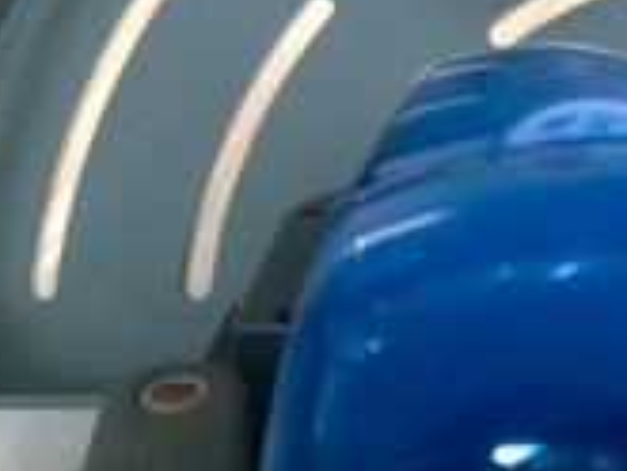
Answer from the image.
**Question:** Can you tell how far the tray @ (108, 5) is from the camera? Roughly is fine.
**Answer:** Close to 23 cm.

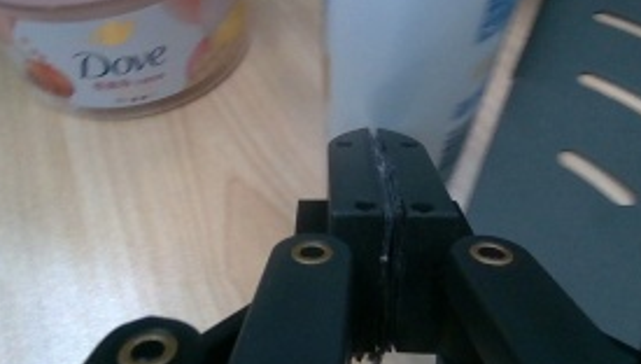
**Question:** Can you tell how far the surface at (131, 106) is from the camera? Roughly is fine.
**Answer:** Close to 17 cm.

